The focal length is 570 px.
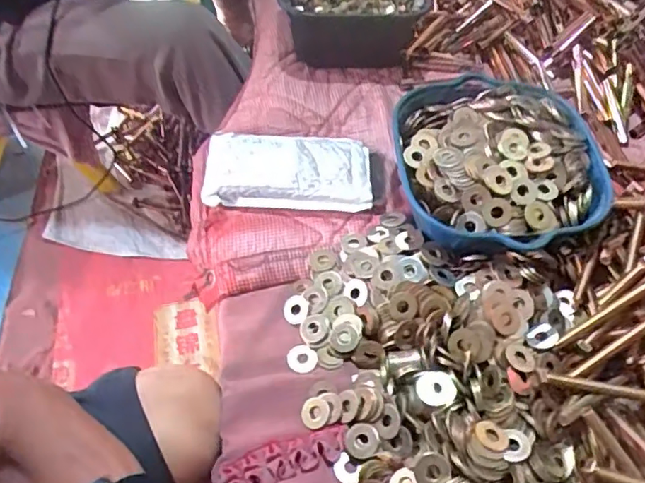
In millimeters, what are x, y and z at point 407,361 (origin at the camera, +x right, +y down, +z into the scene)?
(69, 97, 457)

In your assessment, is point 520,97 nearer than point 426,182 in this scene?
No

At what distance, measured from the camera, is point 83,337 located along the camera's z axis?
0.988 metres

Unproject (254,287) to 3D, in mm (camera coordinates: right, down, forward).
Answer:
(-61, 42, 509)

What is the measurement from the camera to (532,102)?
1.820 ft

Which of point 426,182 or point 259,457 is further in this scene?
point 426,182

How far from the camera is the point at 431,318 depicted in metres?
0.464

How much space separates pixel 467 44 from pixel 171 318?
0.655 metres

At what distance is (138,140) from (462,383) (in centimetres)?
93.5

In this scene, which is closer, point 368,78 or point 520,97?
point 520,97

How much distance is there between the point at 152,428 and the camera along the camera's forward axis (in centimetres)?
41.4

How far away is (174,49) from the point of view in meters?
0.754

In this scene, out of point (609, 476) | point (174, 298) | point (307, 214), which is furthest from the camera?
point (174, 298)

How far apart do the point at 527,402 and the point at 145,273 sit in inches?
30.63

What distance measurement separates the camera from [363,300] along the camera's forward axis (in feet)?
1.608

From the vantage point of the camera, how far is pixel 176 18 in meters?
0.741

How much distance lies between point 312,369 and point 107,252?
2.328ft

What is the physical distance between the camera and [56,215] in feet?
3.534

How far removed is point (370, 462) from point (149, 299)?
2.280 ft

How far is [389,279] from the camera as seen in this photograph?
482mm

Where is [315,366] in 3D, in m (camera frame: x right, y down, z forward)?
(-0.006, 0.105, 0.476)

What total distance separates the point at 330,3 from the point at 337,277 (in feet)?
1.063

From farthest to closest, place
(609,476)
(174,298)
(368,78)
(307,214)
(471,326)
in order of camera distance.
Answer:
(174,298) → (368,78) → (307,214) → (471,326) → (609,476)
